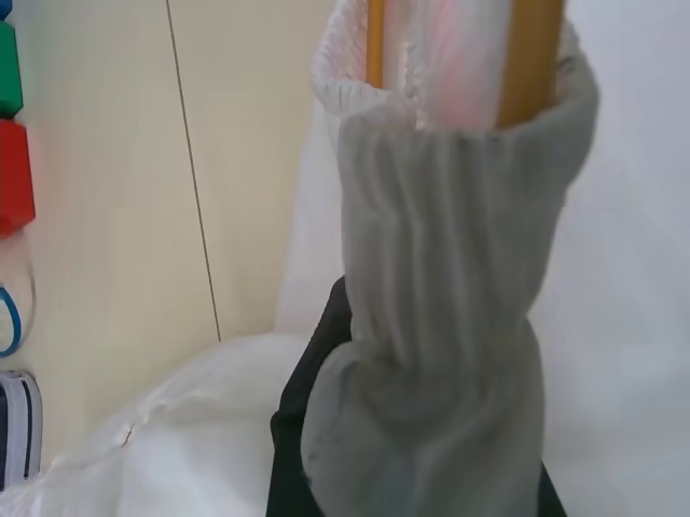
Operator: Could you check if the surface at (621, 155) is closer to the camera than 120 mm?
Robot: no
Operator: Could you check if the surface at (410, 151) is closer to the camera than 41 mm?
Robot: no
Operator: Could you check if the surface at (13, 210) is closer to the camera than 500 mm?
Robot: yes
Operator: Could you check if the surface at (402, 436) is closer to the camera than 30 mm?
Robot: no
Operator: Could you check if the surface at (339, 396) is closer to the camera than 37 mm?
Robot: no
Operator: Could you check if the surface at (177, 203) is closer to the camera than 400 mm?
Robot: yes
